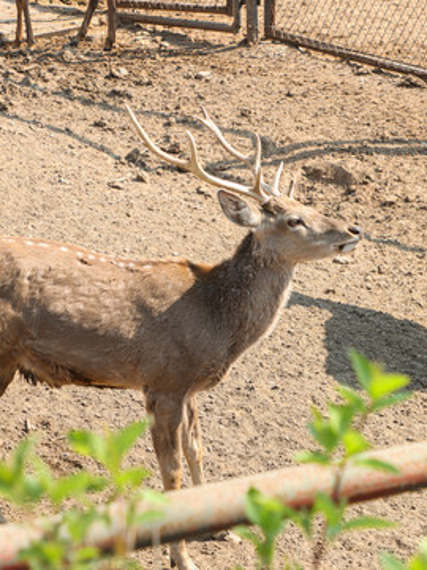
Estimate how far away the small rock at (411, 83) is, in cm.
1061.7
